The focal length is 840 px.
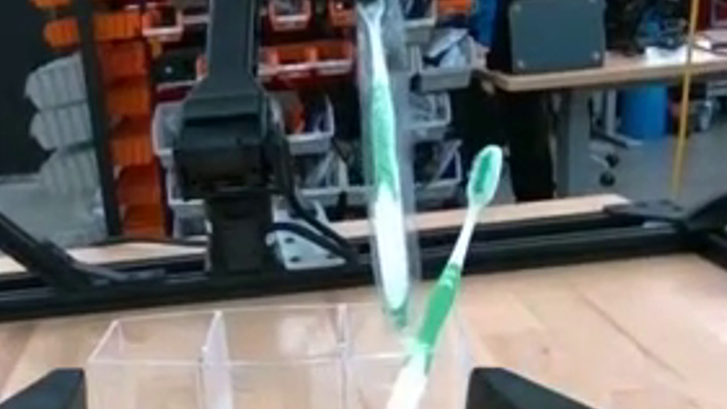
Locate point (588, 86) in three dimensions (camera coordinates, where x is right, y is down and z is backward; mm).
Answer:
(539, -287, -2251)

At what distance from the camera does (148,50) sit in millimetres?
2500

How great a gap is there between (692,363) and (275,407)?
25.0 centimetres

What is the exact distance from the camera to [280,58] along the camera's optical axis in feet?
7.438

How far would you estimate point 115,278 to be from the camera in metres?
0.650

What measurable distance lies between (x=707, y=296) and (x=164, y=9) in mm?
2108

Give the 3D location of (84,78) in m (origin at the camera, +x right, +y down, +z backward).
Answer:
(-0.843, -0.384, -2.459)

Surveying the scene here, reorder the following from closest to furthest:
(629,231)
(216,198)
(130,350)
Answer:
(130,350) → (216,198) → (629,231)

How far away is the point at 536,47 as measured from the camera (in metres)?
2.260

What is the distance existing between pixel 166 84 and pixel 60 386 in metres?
2.509

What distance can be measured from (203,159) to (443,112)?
5.500 ft

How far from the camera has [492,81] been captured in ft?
7.441

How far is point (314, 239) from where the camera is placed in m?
0.702

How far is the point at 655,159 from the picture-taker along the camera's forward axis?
3896 mm

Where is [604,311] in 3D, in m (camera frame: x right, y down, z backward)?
(0.162, 0.076, -0.621)

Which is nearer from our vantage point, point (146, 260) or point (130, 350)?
point (130, 350)

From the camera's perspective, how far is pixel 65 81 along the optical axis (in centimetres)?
251.4

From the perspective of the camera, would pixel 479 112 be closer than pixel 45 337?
No

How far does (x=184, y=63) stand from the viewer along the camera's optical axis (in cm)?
250.8

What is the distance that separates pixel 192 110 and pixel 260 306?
0.161m

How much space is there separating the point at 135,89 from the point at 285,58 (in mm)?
543

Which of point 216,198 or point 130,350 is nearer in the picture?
point 130,350

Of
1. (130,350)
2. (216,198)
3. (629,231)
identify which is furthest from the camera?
(629,231)
